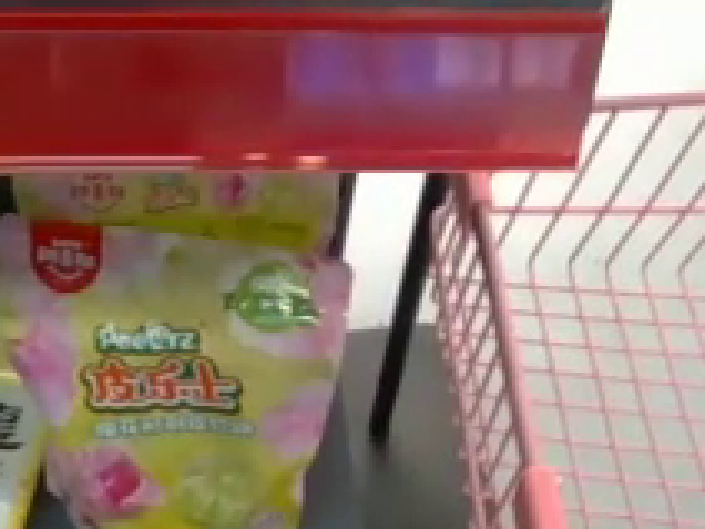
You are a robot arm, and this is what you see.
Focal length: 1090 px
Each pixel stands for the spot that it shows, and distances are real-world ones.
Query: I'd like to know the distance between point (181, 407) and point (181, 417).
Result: 0.3 inches
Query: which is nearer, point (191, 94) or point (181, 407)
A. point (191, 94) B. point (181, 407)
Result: A
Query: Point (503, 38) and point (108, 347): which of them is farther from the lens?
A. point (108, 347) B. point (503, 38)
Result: A
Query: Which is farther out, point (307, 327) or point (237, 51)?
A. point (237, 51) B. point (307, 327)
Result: B
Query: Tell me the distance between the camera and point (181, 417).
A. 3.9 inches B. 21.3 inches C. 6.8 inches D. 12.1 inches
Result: B
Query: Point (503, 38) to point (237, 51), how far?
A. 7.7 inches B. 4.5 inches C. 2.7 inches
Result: C
